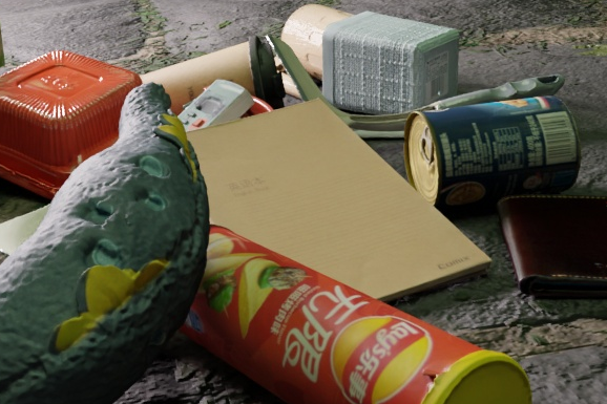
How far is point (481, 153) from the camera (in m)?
0.690
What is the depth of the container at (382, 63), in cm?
97.4
